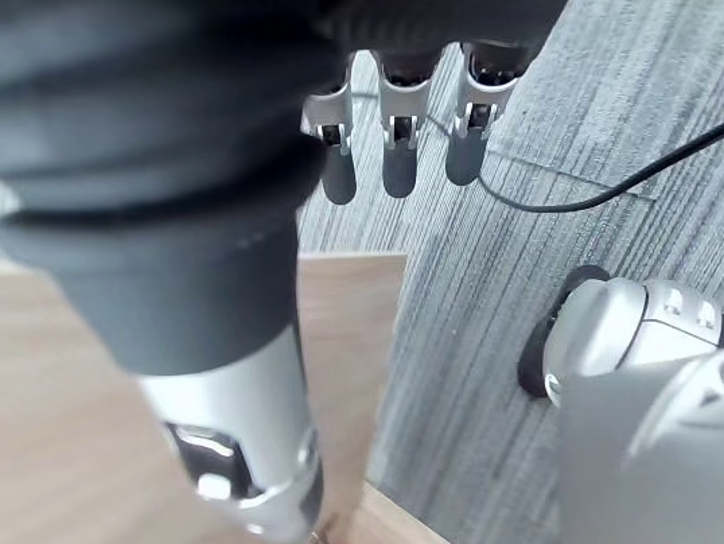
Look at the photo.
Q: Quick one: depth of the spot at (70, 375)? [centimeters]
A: 23.7
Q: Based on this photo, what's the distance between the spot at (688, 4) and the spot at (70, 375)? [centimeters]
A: 70.7
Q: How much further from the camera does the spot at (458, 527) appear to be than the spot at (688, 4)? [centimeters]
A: 16.4
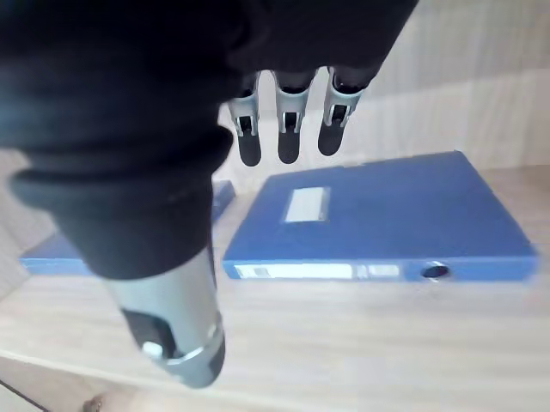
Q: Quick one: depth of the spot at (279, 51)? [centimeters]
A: 6.5
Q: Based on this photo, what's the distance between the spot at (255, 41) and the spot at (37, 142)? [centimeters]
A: 4.9
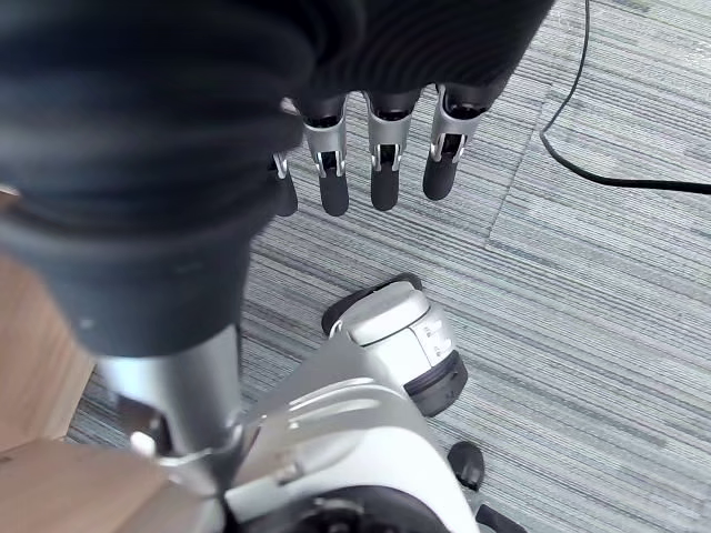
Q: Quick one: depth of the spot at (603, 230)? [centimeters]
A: 56.9
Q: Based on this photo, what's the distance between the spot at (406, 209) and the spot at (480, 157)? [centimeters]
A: 16.0
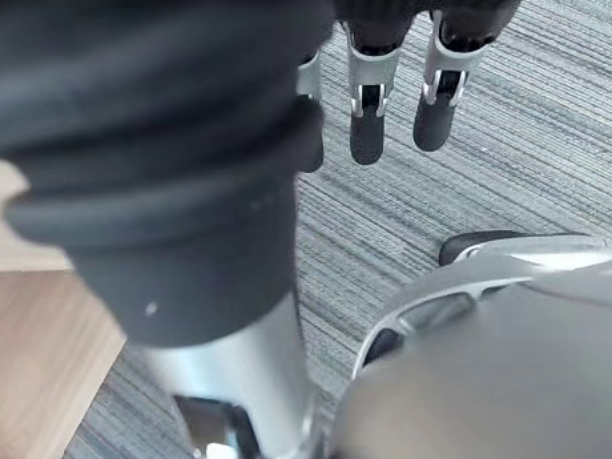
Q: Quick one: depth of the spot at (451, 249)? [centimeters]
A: 54.8
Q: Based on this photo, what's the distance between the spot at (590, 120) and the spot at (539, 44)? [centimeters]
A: 12.1
